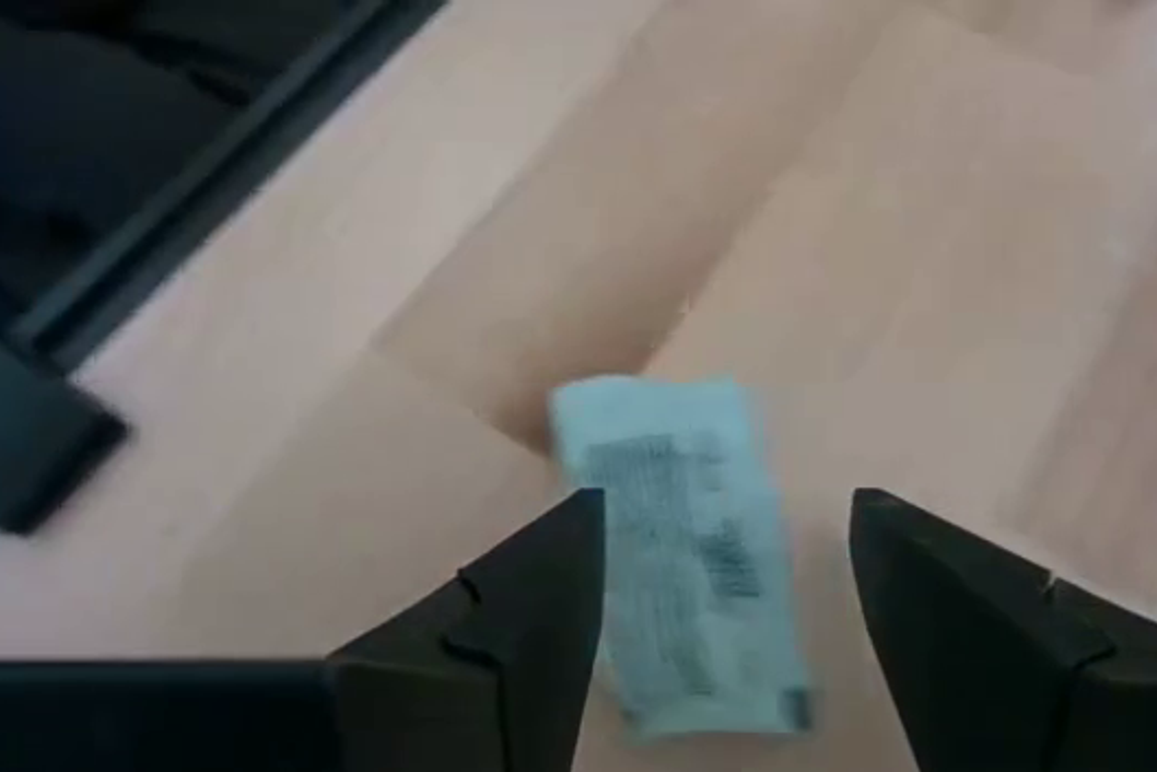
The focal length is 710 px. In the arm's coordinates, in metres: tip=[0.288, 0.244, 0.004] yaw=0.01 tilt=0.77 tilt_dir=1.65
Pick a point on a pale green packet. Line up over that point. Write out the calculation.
Pale green packet: at (683, 550)
Going straight down, the gripper lands at: (724, 532)
Gap right in the picture ≈ -0.007 m
Gap up in the picture ≈ -0.003 m
Picture right, in the arm's axes = (cos(yaw), sin(yaw)) = (cos(0.01), sin(0.01)) = (1.000, 0.010)
Picture up, in the arm's axes = (-sin(yaw), cos(yaw)) = (-0.010, 1.000)
Move = gap right * picture right + gap up * picture up = -0.007 * (1.000, 0.010) + (-0.003) * (-0.010, 1.000) = (-0.007, -0.003) m
Target = tip + move = (0.288, 0.244) + (-0.007, -0.003) = (0.281, 0.241) m
Length of the move = sqrt((-0.007)^2 + (-0.003)^2) = 0.008 m
Lined up to begin with (within 0.02 m)? 0.008 < 0.02, so yes
